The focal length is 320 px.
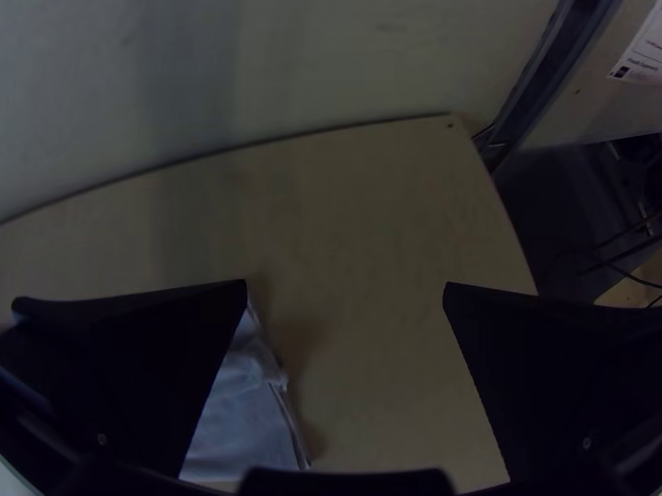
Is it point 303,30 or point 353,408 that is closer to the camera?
point 303,30

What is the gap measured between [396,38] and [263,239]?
0.857 ft

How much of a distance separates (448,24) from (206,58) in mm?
257

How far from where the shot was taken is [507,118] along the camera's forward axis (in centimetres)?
43.8

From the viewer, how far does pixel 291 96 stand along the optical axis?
33.0 centimetres

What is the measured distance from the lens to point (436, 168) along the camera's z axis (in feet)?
1.205

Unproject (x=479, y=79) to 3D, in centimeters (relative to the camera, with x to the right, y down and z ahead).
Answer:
(20.2, -22.6, 35.1)

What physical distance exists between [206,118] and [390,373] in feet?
1.133

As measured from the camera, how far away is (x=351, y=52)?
0.284 meters

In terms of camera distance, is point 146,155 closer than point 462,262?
No

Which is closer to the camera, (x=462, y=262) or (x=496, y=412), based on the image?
(x=496, y=412)

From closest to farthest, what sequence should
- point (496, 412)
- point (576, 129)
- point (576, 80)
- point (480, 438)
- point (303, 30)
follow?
1. point (496, 412)
2. point (303, 30)
3. point (480, 438)
4. point (576, 80)
5. point (576, 129)

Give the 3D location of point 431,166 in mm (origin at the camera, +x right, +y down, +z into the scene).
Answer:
(124, -99, 368)

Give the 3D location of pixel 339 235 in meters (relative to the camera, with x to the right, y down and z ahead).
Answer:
(0.009, -0.013, 0.340)

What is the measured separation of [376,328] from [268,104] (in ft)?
0.898

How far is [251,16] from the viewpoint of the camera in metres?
0.219

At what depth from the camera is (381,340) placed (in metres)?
0.307

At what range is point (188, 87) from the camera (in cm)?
27.8

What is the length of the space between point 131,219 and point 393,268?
321mm

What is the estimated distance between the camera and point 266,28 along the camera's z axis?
236mm

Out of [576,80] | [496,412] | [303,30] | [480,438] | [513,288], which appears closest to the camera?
[496,412]

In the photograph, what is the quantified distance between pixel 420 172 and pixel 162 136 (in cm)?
32.4

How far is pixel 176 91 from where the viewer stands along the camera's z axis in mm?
278
